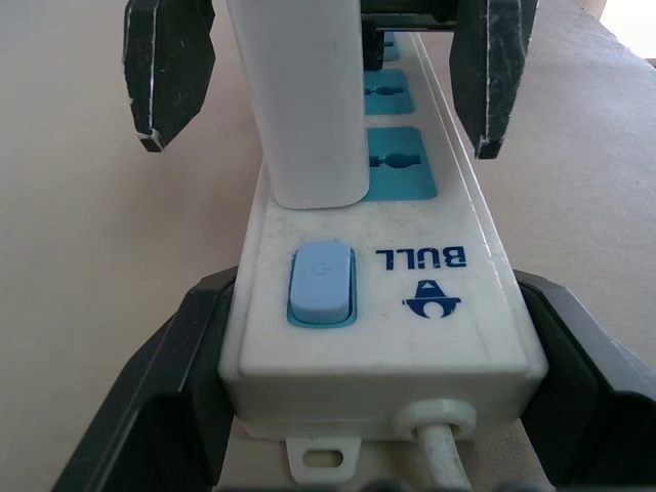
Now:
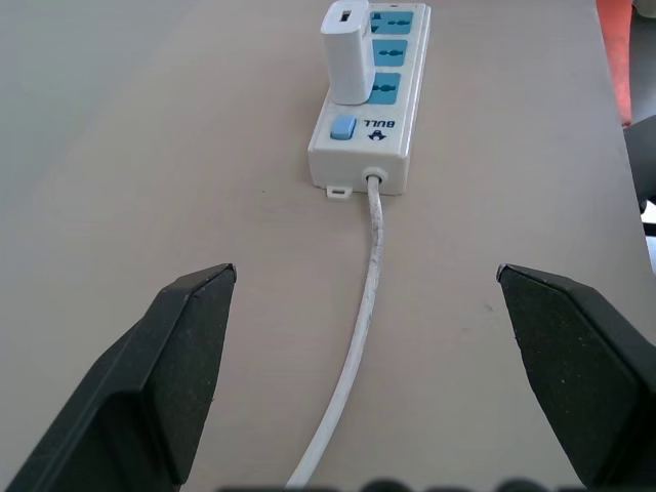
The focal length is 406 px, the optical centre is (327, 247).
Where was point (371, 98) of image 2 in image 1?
[374, 189]
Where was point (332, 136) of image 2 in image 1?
[294, 318]
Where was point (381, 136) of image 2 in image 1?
[447, 303]
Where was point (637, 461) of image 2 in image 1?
on the gripper
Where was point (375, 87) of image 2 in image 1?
[374, 161]
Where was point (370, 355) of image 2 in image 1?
out of view
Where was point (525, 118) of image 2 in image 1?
[624, 195]
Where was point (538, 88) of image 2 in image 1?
[608, 143]
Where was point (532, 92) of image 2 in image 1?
[605, 150]
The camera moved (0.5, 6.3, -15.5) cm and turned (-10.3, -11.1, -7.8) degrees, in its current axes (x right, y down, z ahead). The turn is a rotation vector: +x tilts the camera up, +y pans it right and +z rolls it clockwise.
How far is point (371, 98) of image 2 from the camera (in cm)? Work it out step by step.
Match in image 1: (374, 189)
Lens distortion: small
Corrected for the turn = (374, 189) rotated by (10.3, 11.1, 7.8) degrees = (474, 121)
Shift in x = 474 - 371 = 103 px
Pixels from centre = 474 - 327 = 147 px
Depth = (focal length * move right - pixels from centre * move ahead) / shift = (406 * 0.5 - 147 * (-15.5)) / 103 = (203 - (-2278.5)) / 103 = 2481.5 / 103 = 24.1 cm
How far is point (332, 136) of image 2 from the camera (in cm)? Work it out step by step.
Match in image 1: (294, 318)
Lens distortion: small
Corrected for the turn = (294, 318) rotated by (10.3, 11.1, 7.8) degrees = (369, 245)
Shift in y = 245 - 136 = 109 px
Pixels from centre = 245 - 247 = -2 px
Depth = (focal length * move down - pixels from centre * move ahead) / shift = (406 * 6.3 - (-2) * (-15.5)) / 109 = (2557.8 - 31) / 109 = 2526.8 / 109 = 23.2 cm
